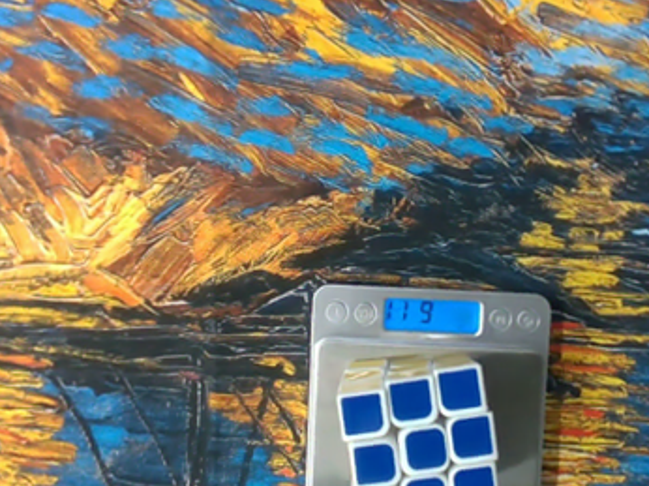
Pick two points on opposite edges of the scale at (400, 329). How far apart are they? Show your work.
Actual span ≈ 10.3 cm
Opposite edges: (310, 417), (542, 429)
Span in the image = √((542 − 310)² + (429 − 417)²) = 232 px
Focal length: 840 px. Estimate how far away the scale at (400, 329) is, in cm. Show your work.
Depth = focal length × actual span ÷ span in the image = 840 × 10.3 ÷ 232 = 37.3 cm
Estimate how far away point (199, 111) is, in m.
0.37
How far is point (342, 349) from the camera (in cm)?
36.8
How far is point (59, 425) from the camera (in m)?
0.38
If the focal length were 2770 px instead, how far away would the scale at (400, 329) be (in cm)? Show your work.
Depth = focal length × actual span ÷ span in the image = 2770 × 10.3 ÷ 232 = 123.0 cm
